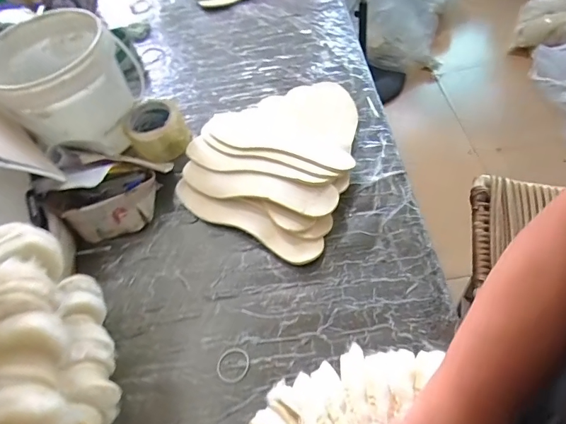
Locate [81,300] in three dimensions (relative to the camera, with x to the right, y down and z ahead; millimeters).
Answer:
(-257, 113, 532)

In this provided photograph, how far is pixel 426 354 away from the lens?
0.429m

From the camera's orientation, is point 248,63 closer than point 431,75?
Yes

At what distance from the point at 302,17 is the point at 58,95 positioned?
0.575 metres

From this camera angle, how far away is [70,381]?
457mm

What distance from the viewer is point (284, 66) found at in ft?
2.843

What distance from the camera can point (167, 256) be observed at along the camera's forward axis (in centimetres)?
64.2

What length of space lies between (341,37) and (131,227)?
22.88 inches

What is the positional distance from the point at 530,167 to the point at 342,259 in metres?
1.496

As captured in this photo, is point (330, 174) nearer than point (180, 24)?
Yes

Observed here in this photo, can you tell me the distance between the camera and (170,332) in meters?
0.577

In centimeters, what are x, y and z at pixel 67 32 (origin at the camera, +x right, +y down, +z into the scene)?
(-37.6, -31.4, 72.9)

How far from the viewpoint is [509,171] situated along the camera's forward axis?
1.777 m

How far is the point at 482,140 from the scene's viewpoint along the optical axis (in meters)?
1.759

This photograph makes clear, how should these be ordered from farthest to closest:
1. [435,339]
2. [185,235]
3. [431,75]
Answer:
[431,75] > [185,235] > [435,339]

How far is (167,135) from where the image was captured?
721mm

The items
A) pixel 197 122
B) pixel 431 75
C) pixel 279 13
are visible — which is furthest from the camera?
pixel 431 75

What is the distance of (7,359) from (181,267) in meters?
0.273

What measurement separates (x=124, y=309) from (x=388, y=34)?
5.670 ft

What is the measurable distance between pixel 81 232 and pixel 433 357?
537 mm

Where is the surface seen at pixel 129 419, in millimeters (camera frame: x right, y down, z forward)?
(-189, 255, 514)

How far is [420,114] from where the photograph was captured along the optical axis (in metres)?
1.904

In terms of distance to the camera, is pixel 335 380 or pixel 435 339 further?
pixel 435 339
